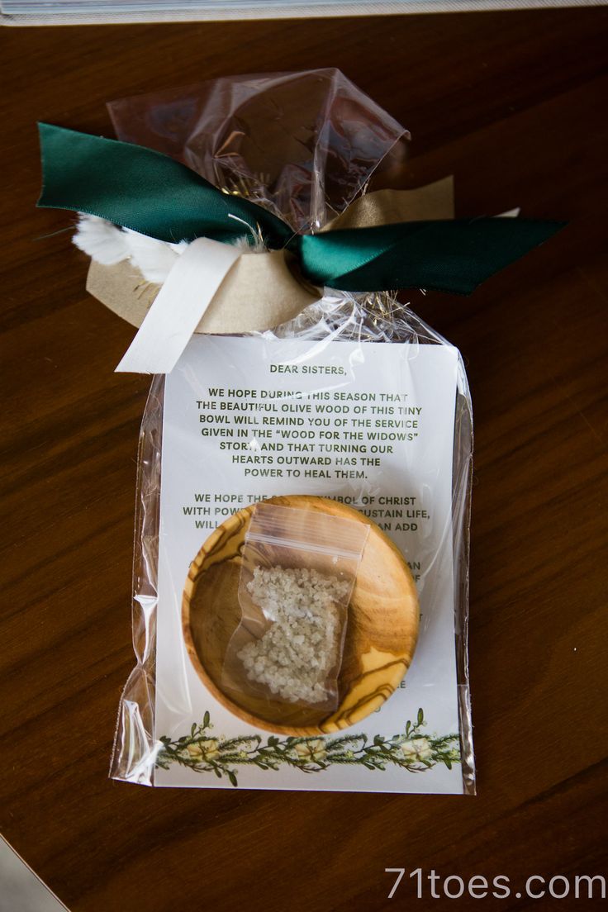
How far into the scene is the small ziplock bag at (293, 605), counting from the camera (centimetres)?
31

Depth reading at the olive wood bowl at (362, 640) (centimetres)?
32

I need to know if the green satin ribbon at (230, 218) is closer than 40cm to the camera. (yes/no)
Yes.

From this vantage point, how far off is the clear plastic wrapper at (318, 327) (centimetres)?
33

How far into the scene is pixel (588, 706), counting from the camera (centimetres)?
32

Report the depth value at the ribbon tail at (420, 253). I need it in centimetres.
30

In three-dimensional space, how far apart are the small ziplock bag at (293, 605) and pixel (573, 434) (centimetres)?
11

